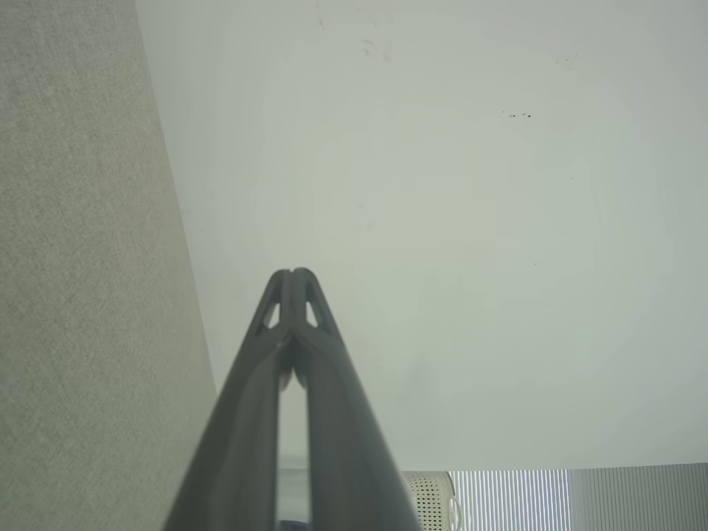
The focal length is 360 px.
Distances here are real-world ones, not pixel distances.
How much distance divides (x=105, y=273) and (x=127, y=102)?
0.440 ft

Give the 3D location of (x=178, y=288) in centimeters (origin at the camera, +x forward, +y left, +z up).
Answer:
(35.6, 18.2, -2.4)

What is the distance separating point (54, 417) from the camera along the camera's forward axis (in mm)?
177

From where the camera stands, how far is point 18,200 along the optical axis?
0.149 meters

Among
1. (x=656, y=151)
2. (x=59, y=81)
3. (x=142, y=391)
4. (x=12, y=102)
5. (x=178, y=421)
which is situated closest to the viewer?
(x=12, y=102)

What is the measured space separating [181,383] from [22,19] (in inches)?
13.04

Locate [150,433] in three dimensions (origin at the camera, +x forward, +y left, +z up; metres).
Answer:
(0.293, 0.176, -0.146)

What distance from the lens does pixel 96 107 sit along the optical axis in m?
0.209

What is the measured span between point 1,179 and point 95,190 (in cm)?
7.0

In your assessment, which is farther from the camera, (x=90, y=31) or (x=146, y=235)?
(x=146, y=235)

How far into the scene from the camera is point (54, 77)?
169 mm

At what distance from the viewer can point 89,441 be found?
0.210 m

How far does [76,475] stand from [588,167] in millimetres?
694

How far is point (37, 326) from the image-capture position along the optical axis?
0.536ft

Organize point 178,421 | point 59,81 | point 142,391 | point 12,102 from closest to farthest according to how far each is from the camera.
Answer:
point 12,102 < point 59,81 < point 142,391 < point 178,421

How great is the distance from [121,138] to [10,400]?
183mm

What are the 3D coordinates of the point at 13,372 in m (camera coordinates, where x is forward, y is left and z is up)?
(0.150, 0.163, -0.052)

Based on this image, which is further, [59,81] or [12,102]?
[59,81]

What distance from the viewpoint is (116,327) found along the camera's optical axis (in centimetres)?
23.5

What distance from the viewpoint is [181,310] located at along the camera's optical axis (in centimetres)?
36.1

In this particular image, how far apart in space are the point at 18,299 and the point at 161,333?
6.62 inches

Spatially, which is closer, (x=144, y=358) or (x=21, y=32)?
(x=21, y=32)

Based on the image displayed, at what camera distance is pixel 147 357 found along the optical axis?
0.286 m
